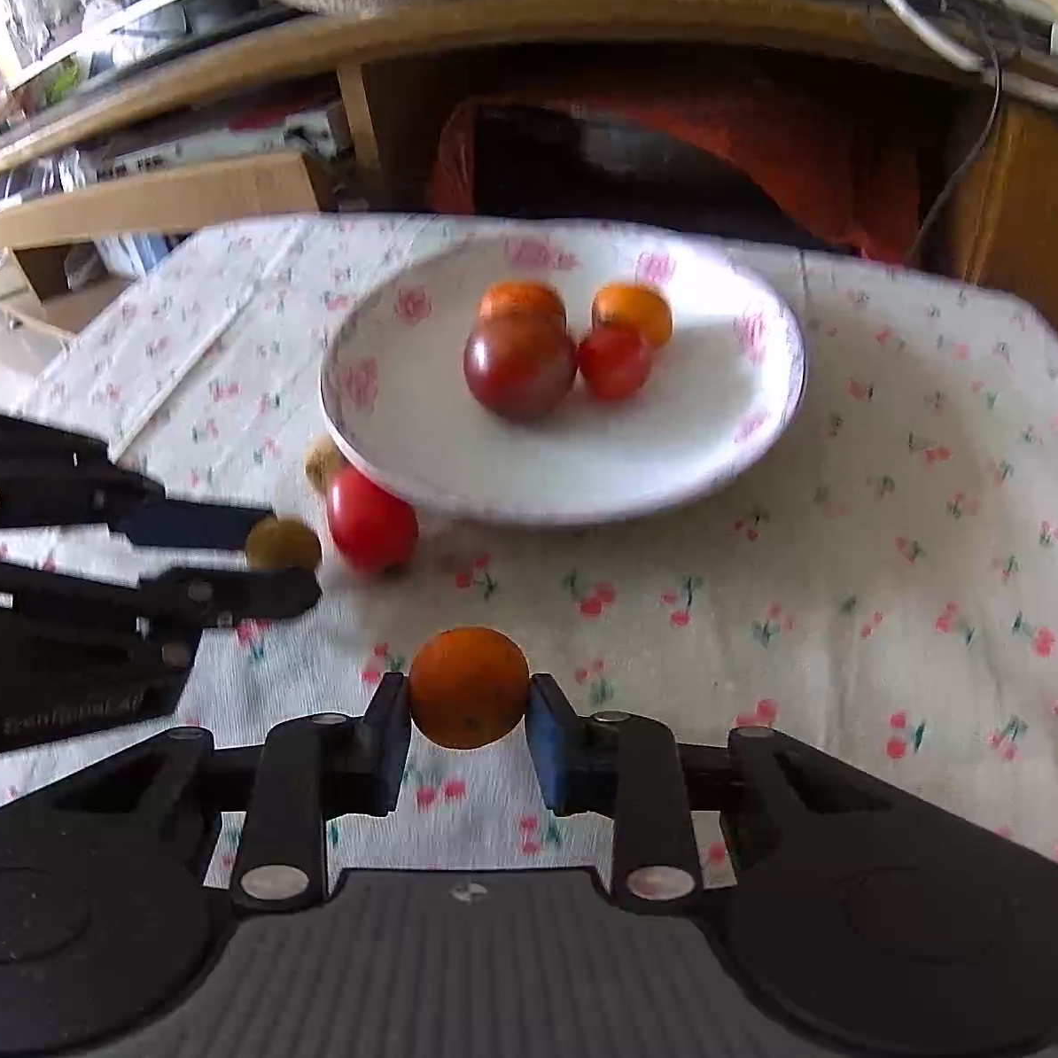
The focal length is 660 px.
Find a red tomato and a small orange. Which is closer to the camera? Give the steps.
Red tomato: at (373, 527), depth ≈ 20.0 cm
Small orange: at (471, 672), depth ≈ 13.3 cm
Compare the depths: 13.3 < 20.0
Closer to the camera: small orange
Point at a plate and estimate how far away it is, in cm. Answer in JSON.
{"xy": [718, 400], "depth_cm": 22.9}
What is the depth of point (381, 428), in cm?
24.0
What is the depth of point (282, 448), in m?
0.263
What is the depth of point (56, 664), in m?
0.114
